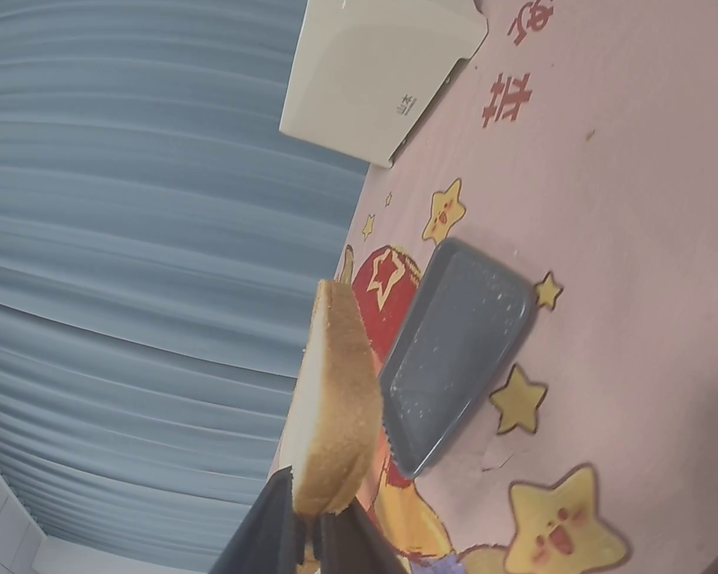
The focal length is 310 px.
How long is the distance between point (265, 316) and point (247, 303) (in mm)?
83

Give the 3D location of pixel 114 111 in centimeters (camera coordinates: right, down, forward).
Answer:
(-75.0, -58.8, 72.0)

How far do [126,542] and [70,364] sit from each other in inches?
88.99

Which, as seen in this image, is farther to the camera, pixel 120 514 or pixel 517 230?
pixel 120 514

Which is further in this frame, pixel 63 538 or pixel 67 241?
pixel 63 538

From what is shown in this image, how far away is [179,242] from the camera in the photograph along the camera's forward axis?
3.050 ft

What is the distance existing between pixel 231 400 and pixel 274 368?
28.7 centimetres

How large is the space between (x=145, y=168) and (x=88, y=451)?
1666mm

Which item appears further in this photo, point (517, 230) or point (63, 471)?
point (63, 471)

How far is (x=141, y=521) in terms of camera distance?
1.581m

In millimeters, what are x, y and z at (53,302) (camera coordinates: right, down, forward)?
(-1221, 35, 870)

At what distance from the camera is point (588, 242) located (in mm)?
129

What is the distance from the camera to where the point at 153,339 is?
40.15 inches

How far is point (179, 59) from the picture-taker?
709 millimetres

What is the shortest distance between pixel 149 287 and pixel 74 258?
325mm

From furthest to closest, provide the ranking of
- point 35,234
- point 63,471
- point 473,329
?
point 63,471, point 35,234, point 473,329

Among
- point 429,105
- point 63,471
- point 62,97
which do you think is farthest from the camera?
point 63,471

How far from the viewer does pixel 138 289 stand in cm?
95.8

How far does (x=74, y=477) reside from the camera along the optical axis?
1.283 meters

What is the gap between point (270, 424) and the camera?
53.37 inches

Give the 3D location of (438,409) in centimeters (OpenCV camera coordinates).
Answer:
(5.5, 8.1, 19.6)

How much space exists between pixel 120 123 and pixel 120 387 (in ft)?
3.618

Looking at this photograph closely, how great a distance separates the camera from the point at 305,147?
90.3 cm
